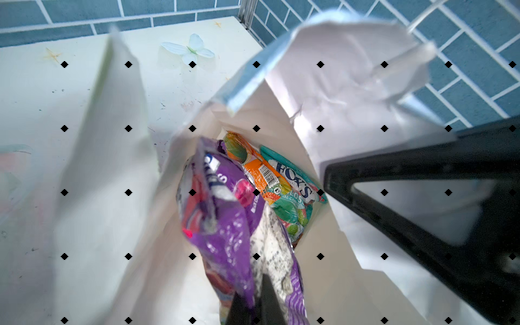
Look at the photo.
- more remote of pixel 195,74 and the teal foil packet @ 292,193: Pixel 195,74.
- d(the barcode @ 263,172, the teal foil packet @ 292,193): 53 millimeters.
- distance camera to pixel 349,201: 91 millimeters.
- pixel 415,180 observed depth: 75 millimeters.
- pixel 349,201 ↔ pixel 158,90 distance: 389 millimeters.
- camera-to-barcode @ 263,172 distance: 253 millimeters.
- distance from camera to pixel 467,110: 359 millimeters.
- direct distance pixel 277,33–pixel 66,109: 538 millimeters.
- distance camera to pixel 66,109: 285 millimeters.
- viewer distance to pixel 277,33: 544 millimeters.
